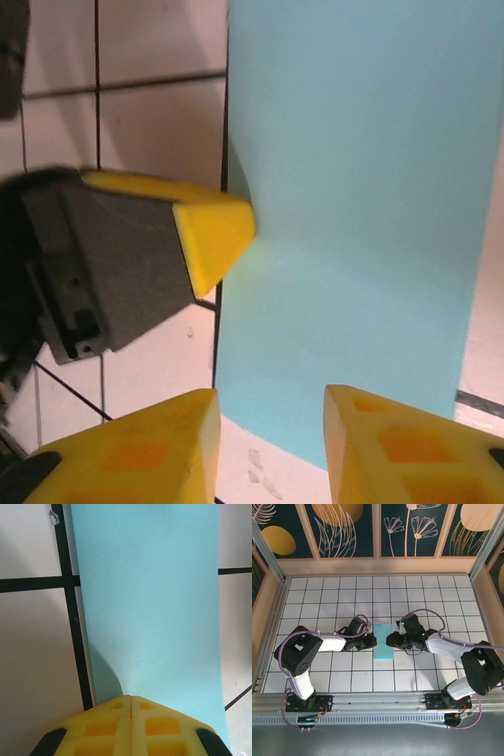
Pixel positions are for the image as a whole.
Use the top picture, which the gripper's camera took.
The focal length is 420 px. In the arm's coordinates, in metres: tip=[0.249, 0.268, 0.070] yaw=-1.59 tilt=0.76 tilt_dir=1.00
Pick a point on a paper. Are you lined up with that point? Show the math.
Paper: pixel (366, 190)
Spot straight below the gripper: (383, 343)
Gap right in the picture ≈ -0.006 m
Gap up in the picture ≈ 0.051 m
Picture right, in the arm's axes = (cos(yaw), sin(yaw)) = (cos(-1.59), sin(-1.59)) = (-0.019, -1.000)
Picture up, in the arm's axes = (-sin(yaw), cos(yaw)) = (1.000, -0.019)
Move = gap right × picture right + gap up × picture up = -0.006 × (-0.019, -1.000) + 0.051 × (1.000, -0.019) = (0.051, 0.005) m
New position = tip + move = (0.249, 0.268) + (0.051, 0.005) = (0.300, 0.273) m
Distance to move = √(0.051² + 0.005²) = 0.051 m
Lined up (within 0.02 m)? 0.051 ≥ 0.02, so no
